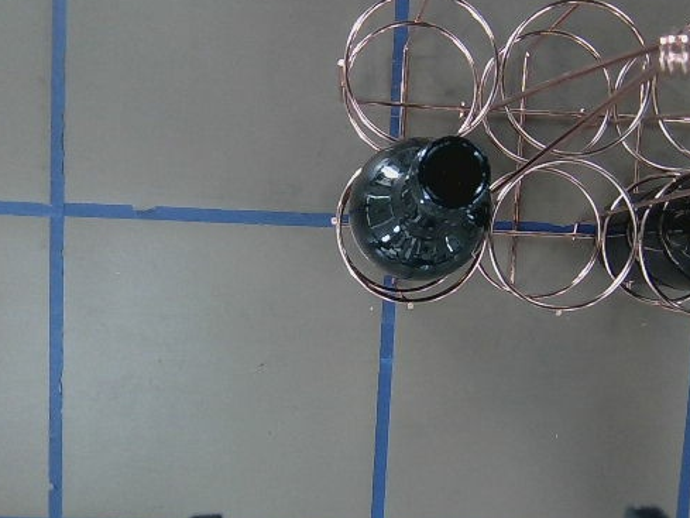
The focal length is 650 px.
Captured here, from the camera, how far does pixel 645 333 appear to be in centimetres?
48.2

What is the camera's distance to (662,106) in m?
0.472

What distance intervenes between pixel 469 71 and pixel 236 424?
313 millimetres

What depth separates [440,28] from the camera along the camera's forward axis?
1.477ft

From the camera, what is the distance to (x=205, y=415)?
0.492 m

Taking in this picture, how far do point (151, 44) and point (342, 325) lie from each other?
24.3 cm

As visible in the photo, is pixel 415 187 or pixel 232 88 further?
pixel 232 88

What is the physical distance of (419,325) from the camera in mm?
484

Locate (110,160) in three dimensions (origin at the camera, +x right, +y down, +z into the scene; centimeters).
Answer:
(-16.9, -7.1, 48.2)

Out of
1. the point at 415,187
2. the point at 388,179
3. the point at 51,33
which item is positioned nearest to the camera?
the point at 415,187

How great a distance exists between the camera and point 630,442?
48.7 cm

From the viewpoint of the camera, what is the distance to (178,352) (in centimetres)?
49.0

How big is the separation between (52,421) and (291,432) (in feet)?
0.584

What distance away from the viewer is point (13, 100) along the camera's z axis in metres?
0.480

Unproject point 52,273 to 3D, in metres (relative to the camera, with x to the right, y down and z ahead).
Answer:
(-0.213, 0.011, 0.488)

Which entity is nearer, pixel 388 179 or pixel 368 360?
pixel 388 179

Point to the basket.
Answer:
(491, 103)

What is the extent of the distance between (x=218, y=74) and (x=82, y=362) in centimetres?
23.4
